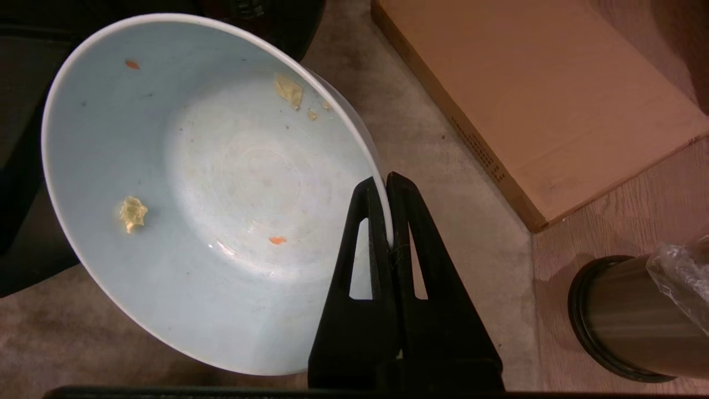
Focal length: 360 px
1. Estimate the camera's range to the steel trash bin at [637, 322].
21.9 inches
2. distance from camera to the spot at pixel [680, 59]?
34.8 inches
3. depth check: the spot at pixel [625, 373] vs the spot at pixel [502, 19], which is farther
the spot at pixel [502, 19]
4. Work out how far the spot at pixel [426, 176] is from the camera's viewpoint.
30.4 inches
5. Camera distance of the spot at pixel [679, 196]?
30.6 inches
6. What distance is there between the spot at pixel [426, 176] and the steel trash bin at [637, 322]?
17.2 inches
